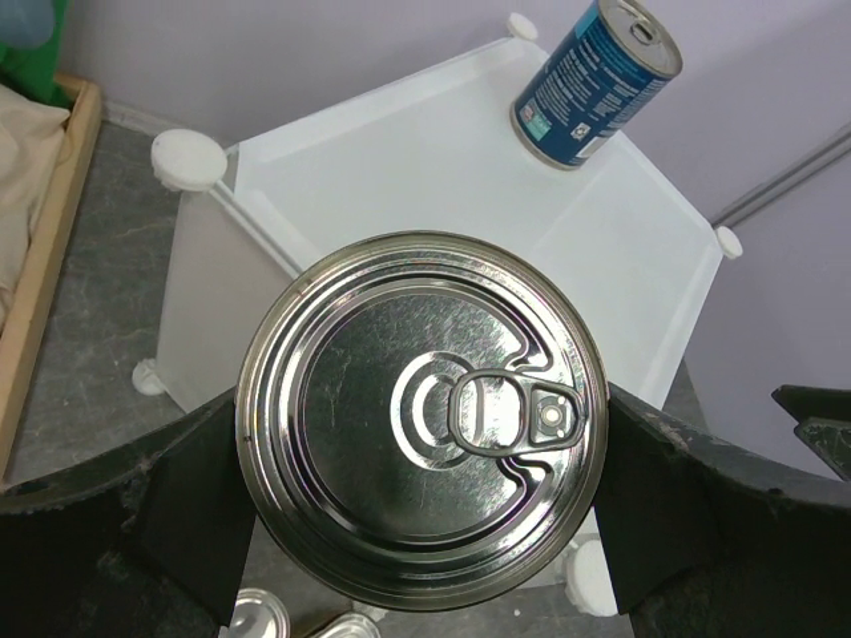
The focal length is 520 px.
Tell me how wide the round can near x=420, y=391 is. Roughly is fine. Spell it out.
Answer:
eight centimetres
